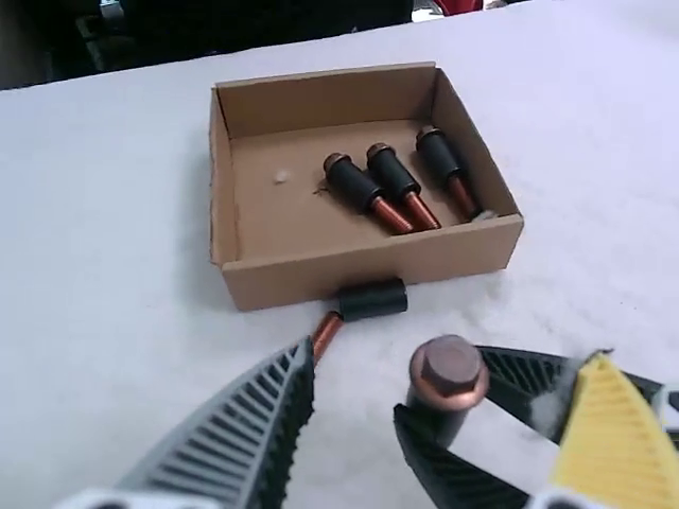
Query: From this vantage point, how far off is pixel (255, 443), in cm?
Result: About 9.2 centimetres from the camera.
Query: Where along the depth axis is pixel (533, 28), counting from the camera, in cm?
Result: Its depth is about 49.3 centimetres.
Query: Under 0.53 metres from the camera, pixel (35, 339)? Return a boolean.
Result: true
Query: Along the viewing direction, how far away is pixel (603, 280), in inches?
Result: 11.7 inches from the camera.
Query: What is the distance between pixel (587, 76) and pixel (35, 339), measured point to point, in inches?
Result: The distance is about 18.9 inches.
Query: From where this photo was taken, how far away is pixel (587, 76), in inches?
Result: Roughly 17.6 inches.
